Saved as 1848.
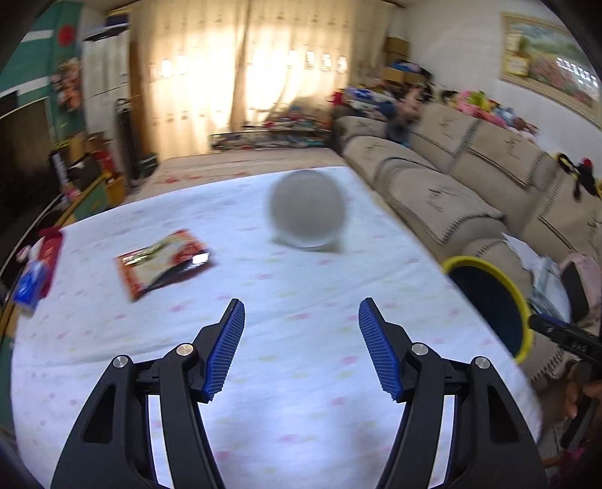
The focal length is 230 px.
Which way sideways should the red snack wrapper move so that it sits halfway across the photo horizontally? right
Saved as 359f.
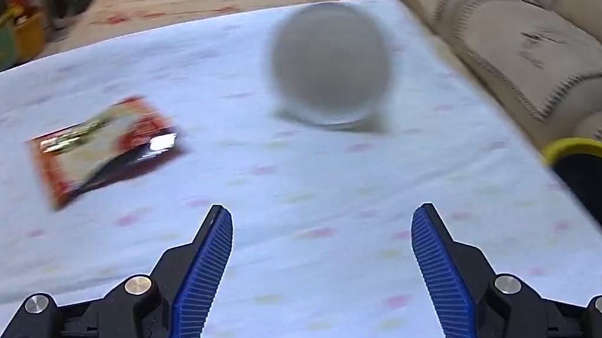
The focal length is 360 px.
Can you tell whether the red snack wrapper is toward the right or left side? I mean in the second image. left
